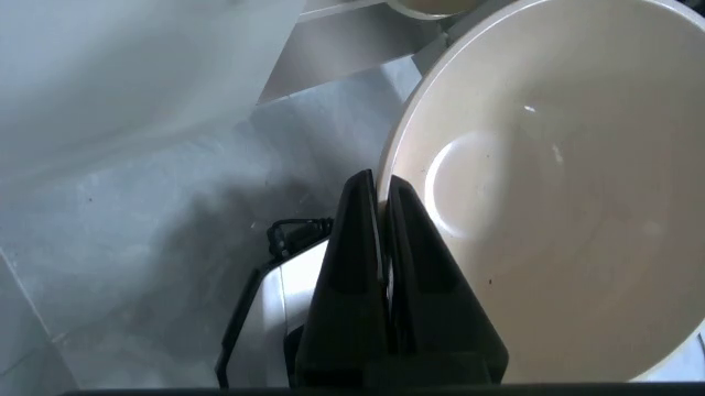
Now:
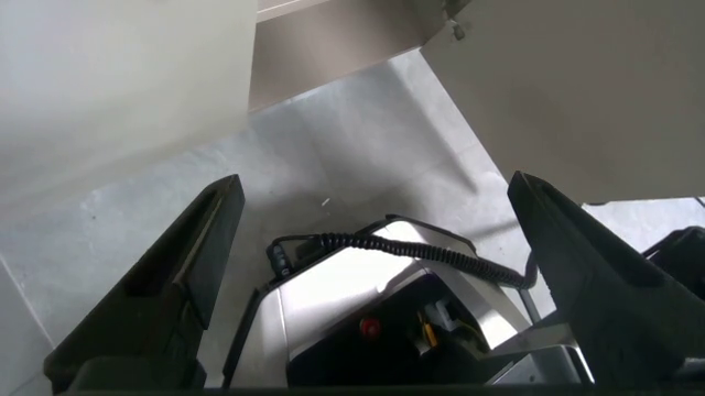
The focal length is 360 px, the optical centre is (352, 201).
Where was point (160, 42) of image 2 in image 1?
[221, 40]
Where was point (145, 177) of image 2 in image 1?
[144, 163]
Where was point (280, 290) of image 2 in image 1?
[280, 270]
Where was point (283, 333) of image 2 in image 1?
[282, 310]
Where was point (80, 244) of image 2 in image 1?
[76, 226]
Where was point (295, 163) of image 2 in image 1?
[289, 156]
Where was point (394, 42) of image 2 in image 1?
[389, 50]
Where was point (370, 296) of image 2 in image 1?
hidden
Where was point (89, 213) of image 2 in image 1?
[86, 196]
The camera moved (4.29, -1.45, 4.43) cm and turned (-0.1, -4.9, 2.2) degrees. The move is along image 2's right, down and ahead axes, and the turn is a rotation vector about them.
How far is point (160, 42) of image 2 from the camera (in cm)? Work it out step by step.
Match in image 1: (221, 40)
Lens distortion: small
Corrected for the turn = (221, 40) rotated by (0.1, 4.9, -2.2) degrees = (249, 48)
Disparity in x = 249 - 160 = 89 px
Pixels from centre = 249 - 352 = -103 px
Depth = (focal length * move right - pixels from centre * move ahead) / disparity = (360 * 4.29 - (-103) * 4.43) / 89 = (1544.4 - (-456.29)) / 89 = 2000.69 / 89 = 22.5 cm
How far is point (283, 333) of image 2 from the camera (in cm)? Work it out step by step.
Match in image 1: (282, 310)
Lens distortion: small
Corrected for the turn = (282, 310) rotated by (0.1, 4.9, -2.2) degrees = (318, 310)
Disparity in x = 318 - 283 = 35 px
Pixels from centre = 318 - 352 = -34 px
Depth = (focal length * move right - pixels from centre * move ahead) / disparity = (360 * 4.29 - (-34) * 4.43) / 35 = (1544.4 - (-150.62)) / 35 = 1695.02 / 35 = 48.4 cm
